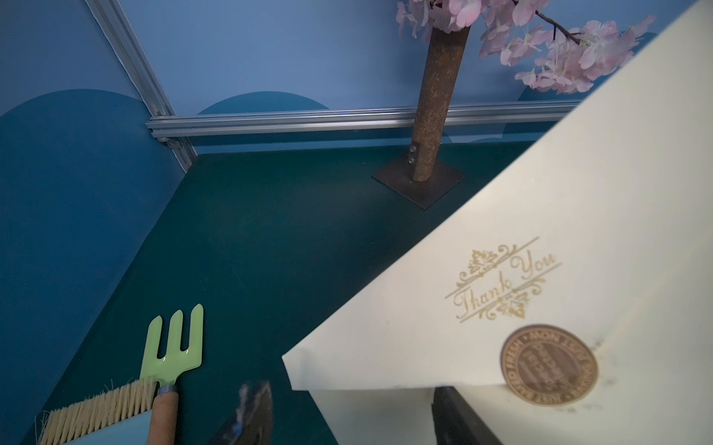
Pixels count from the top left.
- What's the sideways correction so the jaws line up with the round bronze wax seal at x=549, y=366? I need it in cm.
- 5.9 cm to the right
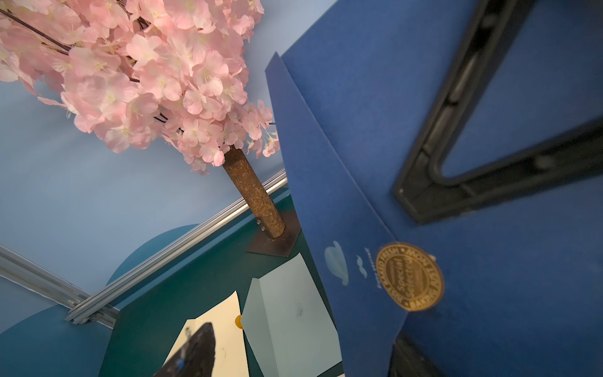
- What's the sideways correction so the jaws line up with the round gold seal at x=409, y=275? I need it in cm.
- 3.7 cm to the right
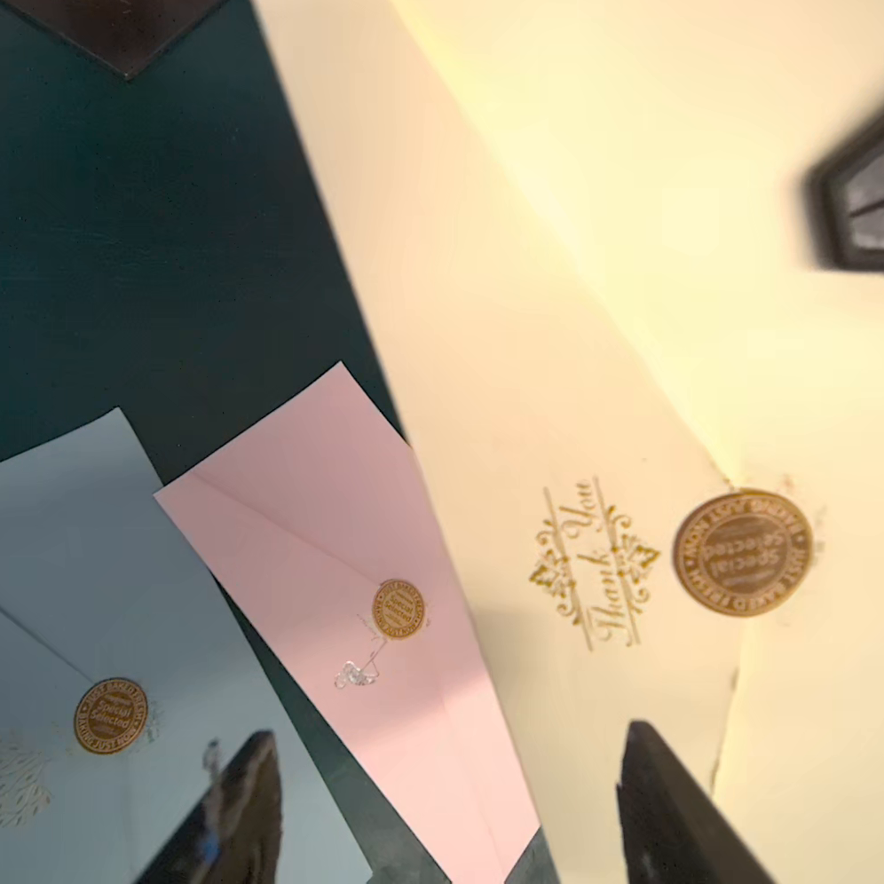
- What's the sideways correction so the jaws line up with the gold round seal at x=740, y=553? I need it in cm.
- 5.7 cm to the right
